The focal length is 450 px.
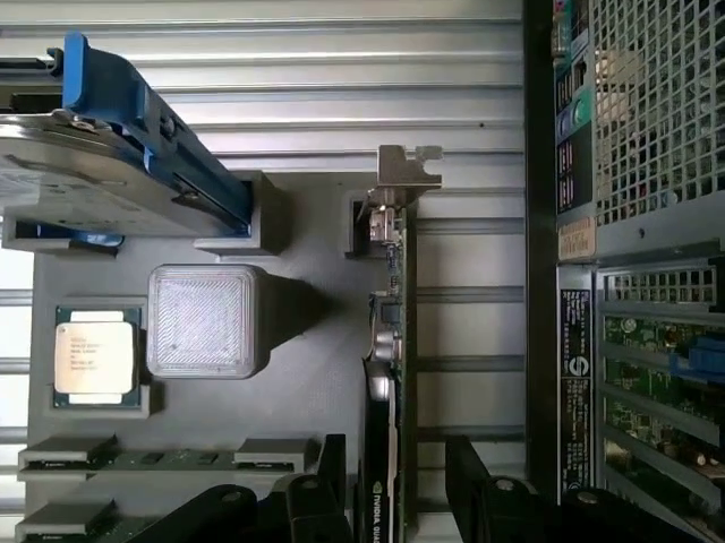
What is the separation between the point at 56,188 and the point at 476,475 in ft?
0.522

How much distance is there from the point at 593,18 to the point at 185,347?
220mm

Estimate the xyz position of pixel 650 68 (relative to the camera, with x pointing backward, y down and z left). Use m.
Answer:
(-0.159, -0.075, -0.105)

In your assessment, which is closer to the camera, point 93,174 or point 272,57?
point 93,174

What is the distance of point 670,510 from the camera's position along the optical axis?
171 mm

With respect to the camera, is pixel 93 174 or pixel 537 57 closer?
pixel 93 174

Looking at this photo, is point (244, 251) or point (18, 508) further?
point (18, 508)

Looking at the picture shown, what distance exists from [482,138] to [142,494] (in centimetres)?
27.7

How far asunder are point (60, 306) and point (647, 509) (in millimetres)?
301

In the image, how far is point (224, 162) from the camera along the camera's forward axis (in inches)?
10.26

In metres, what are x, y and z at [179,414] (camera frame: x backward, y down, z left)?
(-0.247, 0.077, 0.101)

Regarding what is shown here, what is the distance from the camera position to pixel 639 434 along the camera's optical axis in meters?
0.197

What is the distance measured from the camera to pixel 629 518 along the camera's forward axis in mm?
91

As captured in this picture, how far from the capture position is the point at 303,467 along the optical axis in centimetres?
22.4

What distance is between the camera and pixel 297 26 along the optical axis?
264mm

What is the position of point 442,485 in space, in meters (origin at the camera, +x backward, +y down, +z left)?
(-0.245, 0.115, -0.045)

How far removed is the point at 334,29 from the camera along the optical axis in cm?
26.3

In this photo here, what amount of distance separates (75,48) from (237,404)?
19.6cm

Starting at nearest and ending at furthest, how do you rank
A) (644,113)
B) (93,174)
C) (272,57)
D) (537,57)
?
(93,174), (644,113), (537,57), (272,57)

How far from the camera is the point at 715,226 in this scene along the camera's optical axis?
12.7 centimetres

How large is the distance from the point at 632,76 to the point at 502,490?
0.161 m

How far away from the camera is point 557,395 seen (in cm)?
23.1

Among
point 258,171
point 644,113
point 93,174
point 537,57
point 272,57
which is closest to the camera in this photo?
point 93,174
